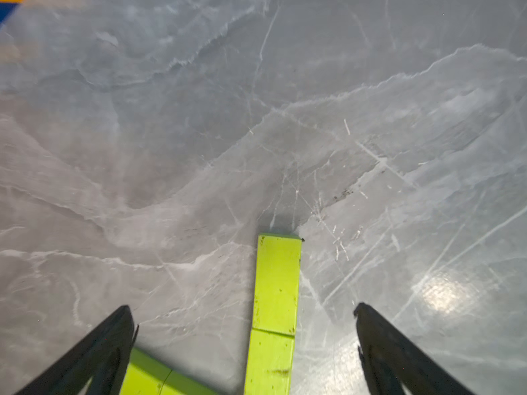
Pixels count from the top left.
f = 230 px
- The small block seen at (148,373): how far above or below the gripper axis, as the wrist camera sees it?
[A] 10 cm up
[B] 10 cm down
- B
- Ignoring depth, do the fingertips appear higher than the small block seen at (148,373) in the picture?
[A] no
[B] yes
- B
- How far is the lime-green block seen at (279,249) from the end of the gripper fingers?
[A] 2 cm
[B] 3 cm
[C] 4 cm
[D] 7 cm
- D
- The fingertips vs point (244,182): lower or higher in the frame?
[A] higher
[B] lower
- B
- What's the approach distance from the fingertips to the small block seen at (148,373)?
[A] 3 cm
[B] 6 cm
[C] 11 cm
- A
